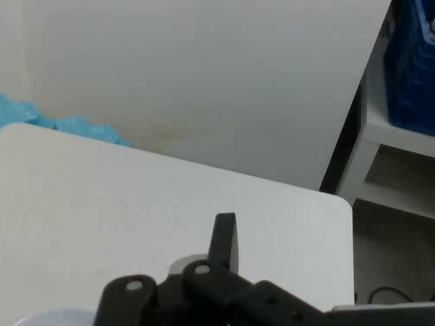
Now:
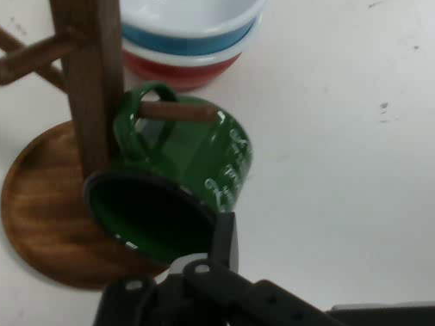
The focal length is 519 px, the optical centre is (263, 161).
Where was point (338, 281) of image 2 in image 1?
out of view
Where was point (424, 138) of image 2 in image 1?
out of view
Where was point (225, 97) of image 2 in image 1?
out of view
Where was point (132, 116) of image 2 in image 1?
out of view
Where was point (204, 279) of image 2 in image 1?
on the gripper
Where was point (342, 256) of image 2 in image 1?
out of view
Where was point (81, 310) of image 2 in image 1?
out of view
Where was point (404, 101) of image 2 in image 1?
out of view
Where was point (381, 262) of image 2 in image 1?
out of view
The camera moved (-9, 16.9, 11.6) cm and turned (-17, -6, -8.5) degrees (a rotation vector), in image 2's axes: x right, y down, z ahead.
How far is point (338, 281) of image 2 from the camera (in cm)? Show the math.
Match in image 1: out of view, so can't triangulate
Depth by eye ≈ 42.0 cm
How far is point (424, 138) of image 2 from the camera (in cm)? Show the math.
Match in image 1: out of view, so can't triangulate
Depth by eye ≈ 52.2 cm
